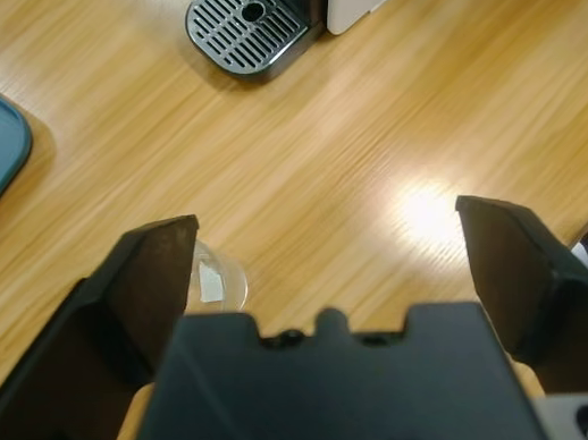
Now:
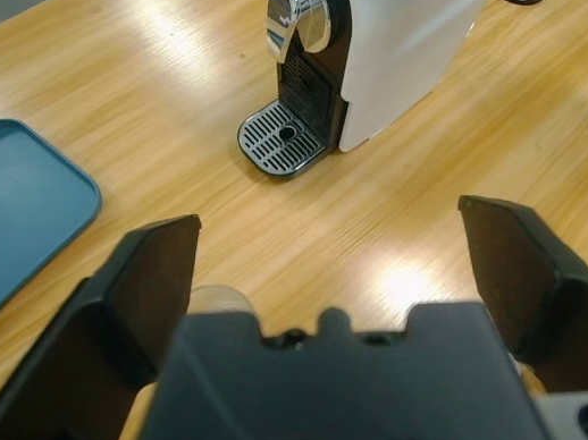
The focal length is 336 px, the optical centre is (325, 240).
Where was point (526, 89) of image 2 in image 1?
out of view
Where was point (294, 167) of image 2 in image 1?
[267, 60]
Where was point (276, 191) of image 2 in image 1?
[249, 100]
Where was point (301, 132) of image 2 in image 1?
[272, 8]
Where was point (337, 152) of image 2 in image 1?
[327, 36]
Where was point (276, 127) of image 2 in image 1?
[237, 5]
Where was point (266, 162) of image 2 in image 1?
[227, 58]
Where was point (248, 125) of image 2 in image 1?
[197, 5]
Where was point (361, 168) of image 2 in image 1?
[361, 57]
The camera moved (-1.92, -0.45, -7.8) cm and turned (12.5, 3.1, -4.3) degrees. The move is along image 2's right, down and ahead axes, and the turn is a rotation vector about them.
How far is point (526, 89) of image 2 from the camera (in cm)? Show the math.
Same point in image 1: out of view, so can't triangulate
Depth by eye ≈ 47.6 cm
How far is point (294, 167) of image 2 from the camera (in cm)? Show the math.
Same point in image 1: (267, 60)
Lens distortion: small
With the camera's turn undone = (267, 60) rotated by (-12.5, -3.1, 4.3) degrees = (264, 140)
Disparity in x = 264 - 294 = -30 px
Pixels from centre = 264 - 325 = -61 px
Depth = (focal length · move right - pixels from centre · move ahead) / disparity = (336 · (-1.92) - (-61) · (-7.8)) / (-30) = (-645.12 - 475.8) / (-30) = -1120.92 / (-30) = 37.4 cm
